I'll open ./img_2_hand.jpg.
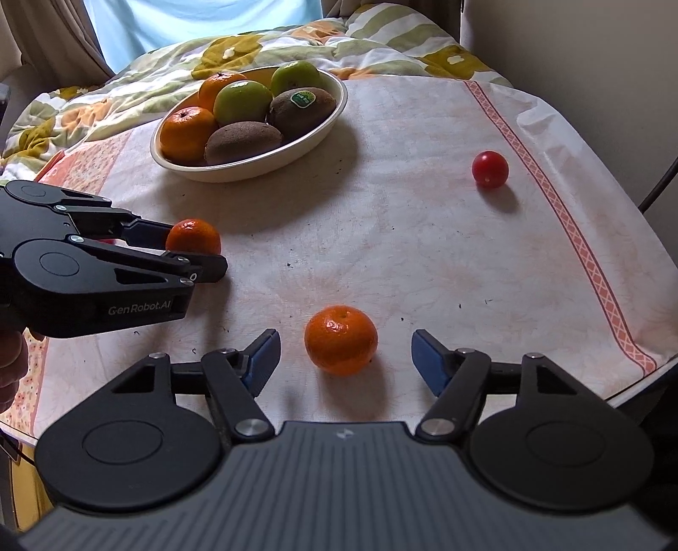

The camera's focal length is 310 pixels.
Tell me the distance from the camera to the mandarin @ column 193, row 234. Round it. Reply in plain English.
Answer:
From the viewpoint of this photo, the mandarin @ column 193, row 234 is 19 centimetres away.
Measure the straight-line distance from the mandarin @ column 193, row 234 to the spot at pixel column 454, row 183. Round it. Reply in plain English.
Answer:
The actual distance between the mandarin @ column 193, row 234 and the spot at pixel column 454, row 183 is close to 20 centimetres.
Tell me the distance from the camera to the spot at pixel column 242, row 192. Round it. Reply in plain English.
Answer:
As far as I can tell, the spot at pixel column 242, row 192 is 25 centimetres from the camera.
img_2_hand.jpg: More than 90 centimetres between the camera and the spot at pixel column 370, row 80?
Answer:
No.
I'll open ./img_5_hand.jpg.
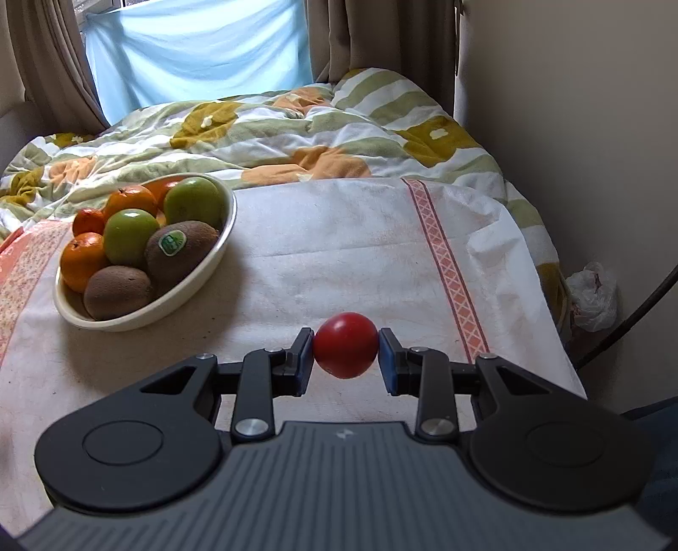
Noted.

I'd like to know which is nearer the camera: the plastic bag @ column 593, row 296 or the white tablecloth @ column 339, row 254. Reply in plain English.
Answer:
The plastic bag @ column 593, row 296 and the white tablecloth @ column 339, row 254 differ in depth, and the closer of them is the white tablecloth.
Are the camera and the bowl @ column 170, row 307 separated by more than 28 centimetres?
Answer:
No.
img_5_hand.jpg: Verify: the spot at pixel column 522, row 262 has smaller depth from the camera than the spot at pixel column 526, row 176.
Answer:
Yes.
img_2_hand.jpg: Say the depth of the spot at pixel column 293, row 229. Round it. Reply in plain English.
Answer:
From where the picture was taken, the spot at pixel column 293, row 229 is about 22 centimetres away.
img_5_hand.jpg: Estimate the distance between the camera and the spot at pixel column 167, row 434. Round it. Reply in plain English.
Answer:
The spot at pixel column 167, row 434 lies at roughly 5 centimetres from the camera.
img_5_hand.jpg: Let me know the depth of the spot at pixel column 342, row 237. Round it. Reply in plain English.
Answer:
The spot at pixel column 342, row 237 is at a depth of 27 centimetres.
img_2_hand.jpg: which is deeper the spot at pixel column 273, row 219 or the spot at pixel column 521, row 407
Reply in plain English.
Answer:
Measured from the camera, the farther of the spot at pixel column 273, row 219 and the spot at pixel column 521, row 407 is the spot at pixel column 273, row 219.
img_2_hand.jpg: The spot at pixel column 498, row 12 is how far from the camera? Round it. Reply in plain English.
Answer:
The camera is separated from the spot at pixel column 498, row 12 by 78 centimetres.
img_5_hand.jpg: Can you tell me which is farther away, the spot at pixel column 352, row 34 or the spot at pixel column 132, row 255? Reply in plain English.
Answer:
Between the spot at pixel column 352, row 34 and the spot at pixel column 132, row 255, the one lying at greater depth is the spot at pixel column 352, row 34.
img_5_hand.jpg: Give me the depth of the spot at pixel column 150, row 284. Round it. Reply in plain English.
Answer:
The spot at pixel column 150, row 284 is at a depth of 21 centimetres.
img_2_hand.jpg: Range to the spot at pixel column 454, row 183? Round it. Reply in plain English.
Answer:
Seen from the camera, the spot at pixel column 454, row 183 lies at a depth of 24 centimetres.
